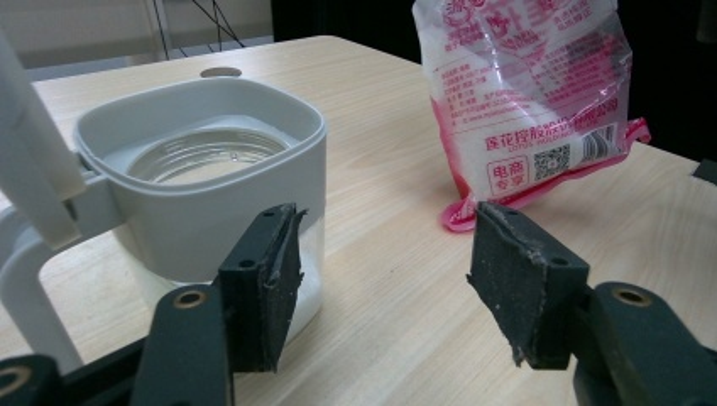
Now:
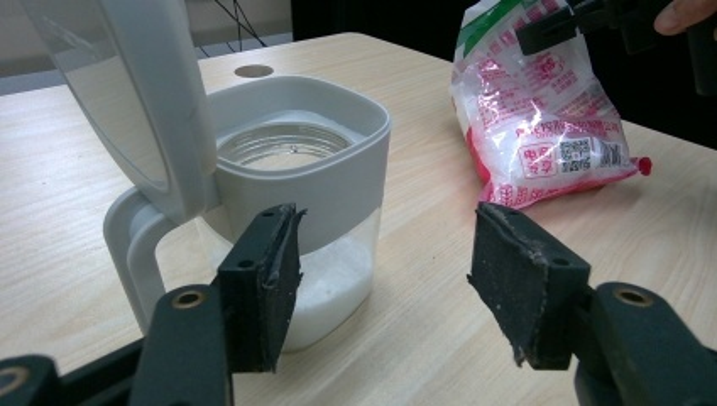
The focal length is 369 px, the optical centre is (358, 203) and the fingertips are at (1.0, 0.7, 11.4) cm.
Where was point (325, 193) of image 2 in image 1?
[258, 202]
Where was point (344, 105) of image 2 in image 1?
[280, 109]
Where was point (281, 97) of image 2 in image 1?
[216, 100]
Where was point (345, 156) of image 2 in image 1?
[276, 162]
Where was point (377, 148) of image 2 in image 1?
[313, 153]
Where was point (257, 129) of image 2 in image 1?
[190, 136]
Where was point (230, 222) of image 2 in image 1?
[137, 243]
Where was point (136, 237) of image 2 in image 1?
[8, 263]
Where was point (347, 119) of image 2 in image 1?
[284, 124]
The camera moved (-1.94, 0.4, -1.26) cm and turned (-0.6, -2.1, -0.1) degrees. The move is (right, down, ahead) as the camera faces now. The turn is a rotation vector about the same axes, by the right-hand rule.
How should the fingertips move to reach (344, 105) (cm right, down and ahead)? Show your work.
Match in image 1: (280, 109)
Lens distortion: small
Without the rotation = (280, 109) rotated by (0.6, 2.1, 0.1) degrees = (294, 105)
Parallax in x = 294 − 344 = -50 px
Pixels from centre = 294 − 358 = -64 px
Depth = (focal length × move right − pixels from centre × move ahead) / parallax = (369 × (-1.94) − (-64) × (-1.26)) / (-50) = (-715.86 − 80.64) / (-50) = -796.5 / (-50) = 15.9 cm
Right of the camera = (x − centre x) × depth / focal length = (344 − 358) × 15.9 / 369 = -0.6 cm
Down from the camera = (y − centre y) × depth / focal length = (105 − 203) × 15.9 / 369 = -4.2 cm
Offset = (right, down, depth) − fingertips = (-0.6, -4.2, 15.9) − (1.0, 0.7, 11.4) = (-1.6, -4.9, 4.5) cm
Between the fingers? no
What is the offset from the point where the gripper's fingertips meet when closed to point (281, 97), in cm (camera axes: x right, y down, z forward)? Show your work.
Match in image 1: (216, 100)
Lens distortion: small
Without the rotation = (216, 100) rotated by (0.6, 2.1, 0.1) degrees = (231, 97)
Parallax in x = 231 − 281 = -50 px
Pixels from centre = 231 − 358 = -127 px
Depth = (focal length × move right − pixels from centre × move ahead) / parallax = (369 × (-1.94) − (-127) × (-1.26)) / (-50) = (-715.86 − 160.02) / (-50) = -875.88 / (-50) = 17.5 cm
Right of the camera = (x − centre x) × depth / focal length = (281 − 358) × 17.5 / 369 = -3.7 cm
Down from the camera = (y − centre y) × depth / focal length = (97 − 203) × 17.5 / 369 = -5.0 cm
Offset = (right, down, depth) − fingertips = (-3.7, -5.0, 17.5) − (1.0, 0.7, 11.4) = (-4.7, -5.7, 6.1) cm
Between the fingers? no
